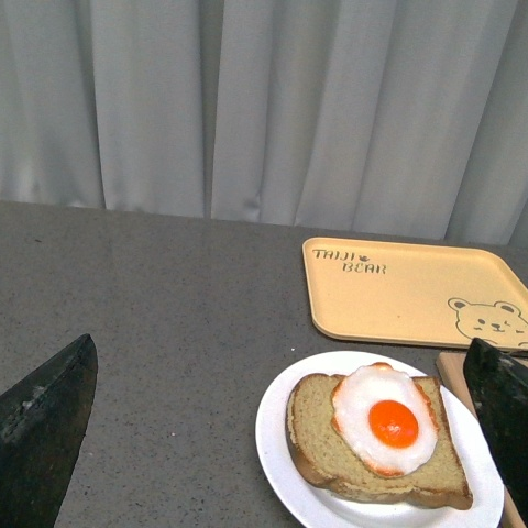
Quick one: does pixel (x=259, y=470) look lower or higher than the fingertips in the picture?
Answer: lower
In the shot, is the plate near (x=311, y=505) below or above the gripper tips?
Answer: below
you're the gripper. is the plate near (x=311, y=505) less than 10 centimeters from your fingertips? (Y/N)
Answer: N
